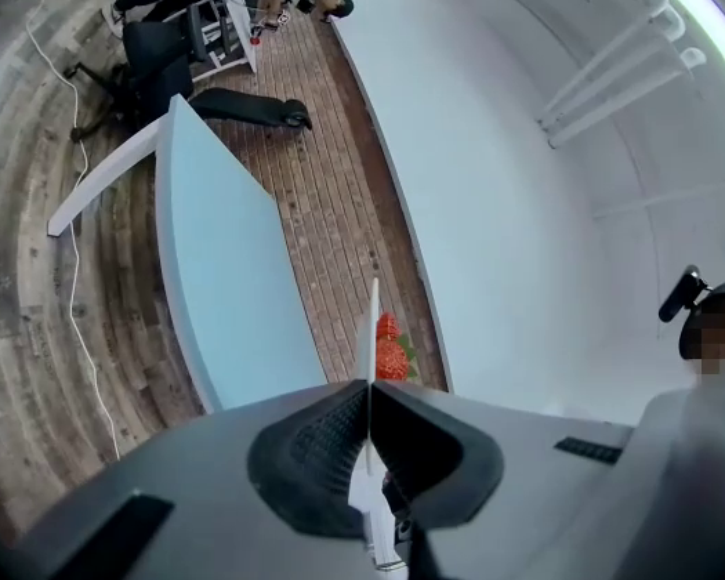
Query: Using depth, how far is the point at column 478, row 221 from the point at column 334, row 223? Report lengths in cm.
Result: 79 cm.
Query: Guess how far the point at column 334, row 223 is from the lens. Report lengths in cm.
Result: 109 cm.
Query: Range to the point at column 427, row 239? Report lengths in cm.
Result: 100 cm.
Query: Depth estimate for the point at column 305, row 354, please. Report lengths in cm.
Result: 91 cm.
